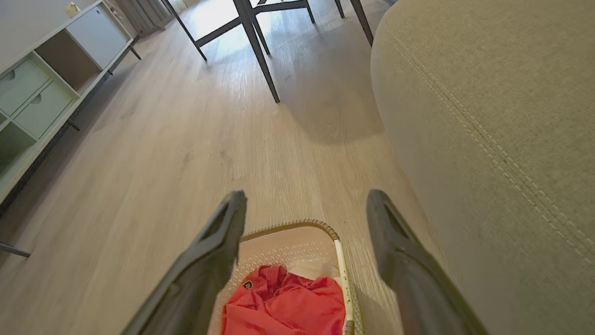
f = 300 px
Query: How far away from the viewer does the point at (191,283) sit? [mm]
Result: about 74 mm
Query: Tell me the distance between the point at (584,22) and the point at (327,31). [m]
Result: about 1.202 m
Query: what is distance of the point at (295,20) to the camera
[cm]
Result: about 160.2 cm
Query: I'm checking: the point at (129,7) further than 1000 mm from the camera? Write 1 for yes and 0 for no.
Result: 1
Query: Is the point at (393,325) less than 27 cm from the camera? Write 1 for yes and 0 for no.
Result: 0
